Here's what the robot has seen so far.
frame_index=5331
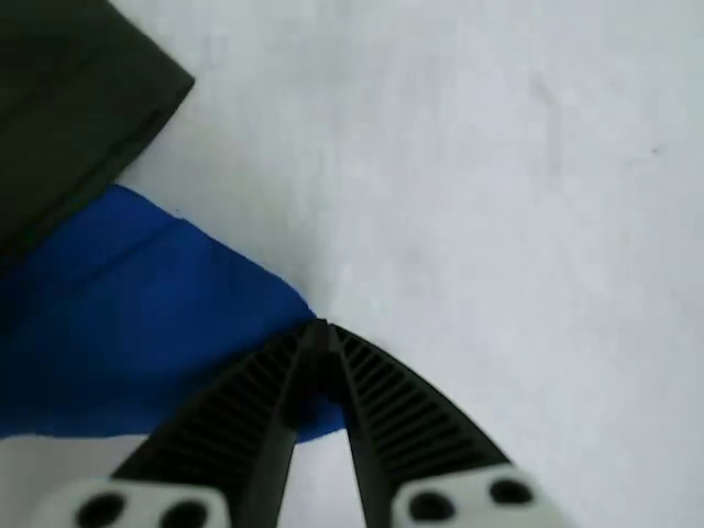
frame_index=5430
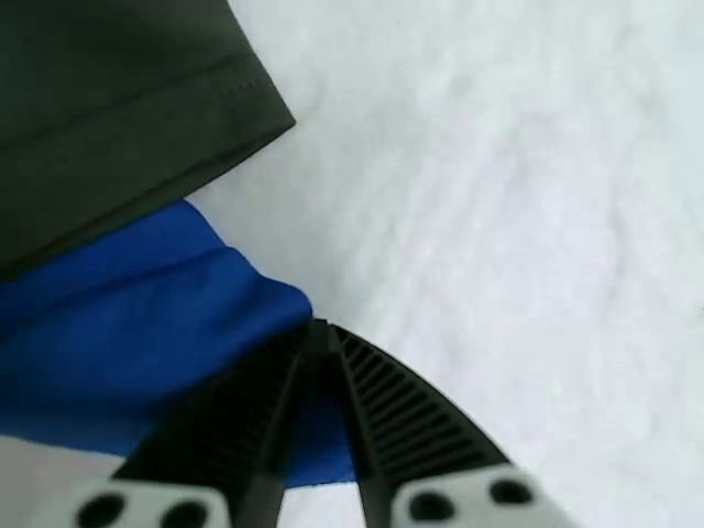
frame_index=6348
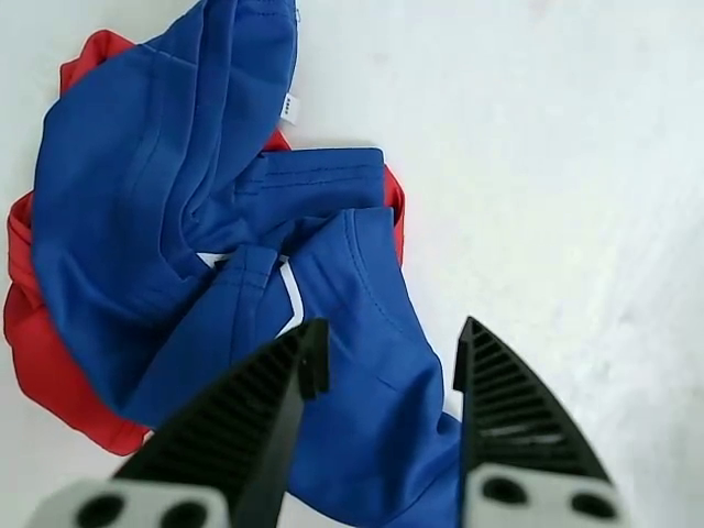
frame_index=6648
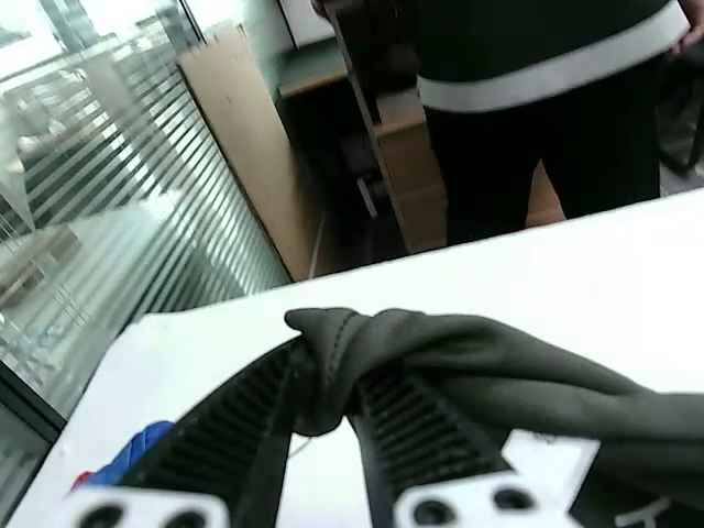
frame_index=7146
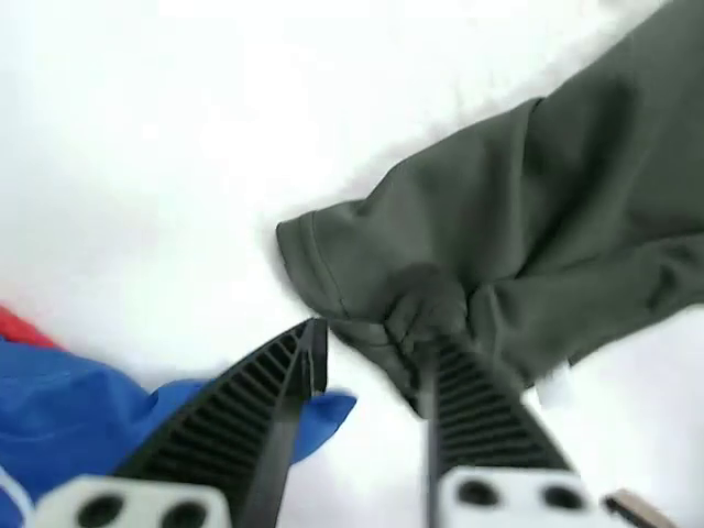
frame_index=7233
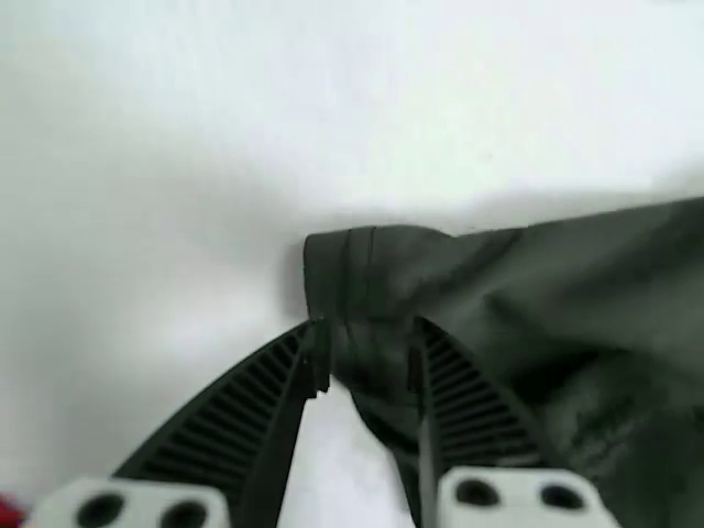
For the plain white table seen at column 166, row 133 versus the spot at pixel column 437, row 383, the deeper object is the plain white table seen at column 166, row 133.
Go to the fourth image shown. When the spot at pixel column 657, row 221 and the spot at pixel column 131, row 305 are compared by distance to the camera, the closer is the spot at pixel column 657, row 221.
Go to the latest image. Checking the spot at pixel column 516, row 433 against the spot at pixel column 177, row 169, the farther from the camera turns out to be the spot at pixel column 177, row 169.
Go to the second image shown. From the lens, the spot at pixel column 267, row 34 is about 0.118 metres away.
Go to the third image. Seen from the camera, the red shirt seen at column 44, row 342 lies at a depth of 0.213 metres.
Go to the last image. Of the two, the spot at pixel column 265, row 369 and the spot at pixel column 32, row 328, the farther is the spot at pixel column 32, row 328.
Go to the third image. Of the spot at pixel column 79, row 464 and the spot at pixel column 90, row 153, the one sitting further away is the spot at pixel column 79, row 464.
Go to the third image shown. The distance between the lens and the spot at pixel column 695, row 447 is 0.237 metres.
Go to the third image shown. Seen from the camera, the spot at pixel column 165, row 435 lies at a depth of 0.090 metres.
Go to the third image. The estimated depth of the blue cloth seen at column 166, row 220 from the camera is 0.188 metres.
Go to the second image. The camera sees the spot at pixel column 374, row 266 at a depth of 0.127 metres.
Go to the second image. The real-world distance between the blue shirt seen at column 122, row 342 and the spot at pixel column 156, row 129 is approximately 0.043 metres.
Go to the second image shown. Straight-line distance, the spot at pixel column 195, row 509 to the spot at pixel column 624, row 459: 0.117 metres.
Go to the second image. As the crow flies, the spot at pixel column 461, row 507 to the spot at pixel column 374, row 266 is 0.066 metres.
